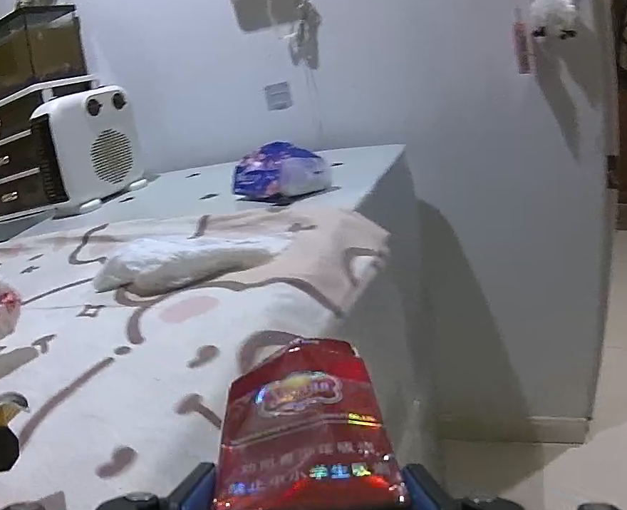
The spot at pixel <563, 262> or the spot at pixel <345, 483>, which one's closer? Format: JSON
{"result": "spot at pixel <345, 483>"}

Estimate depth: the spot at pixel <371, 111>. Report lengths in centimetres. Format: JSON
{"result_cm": 106.6}

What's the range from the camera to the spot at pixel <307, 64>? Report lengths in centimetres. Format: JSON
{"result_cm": 106.9}

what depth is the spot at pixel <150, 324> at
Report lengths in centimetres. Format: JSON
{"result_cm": 39.1}

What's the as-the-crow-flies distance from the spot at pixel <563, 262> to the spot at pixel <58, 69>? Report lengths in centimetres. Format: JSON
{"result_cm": 121.9}

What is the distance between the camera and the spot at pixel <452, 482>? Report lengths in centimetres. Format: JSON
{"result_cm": 112.6}

